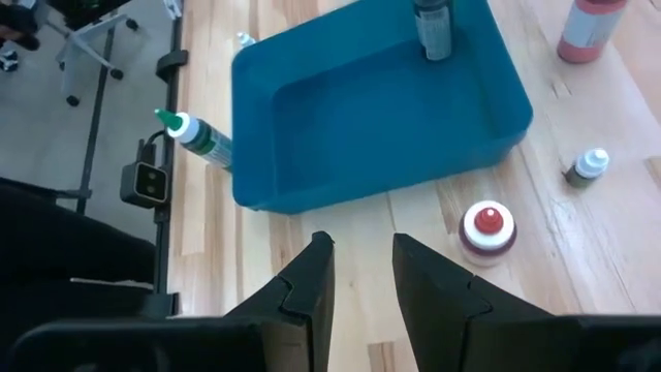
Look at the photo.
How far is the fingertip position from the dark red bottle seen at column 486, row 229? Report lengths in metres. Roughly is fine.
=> 0.11m.
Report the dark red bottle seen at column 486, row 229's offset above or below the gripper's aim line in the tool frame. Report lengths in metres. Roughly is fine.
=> Down by 0.03m.
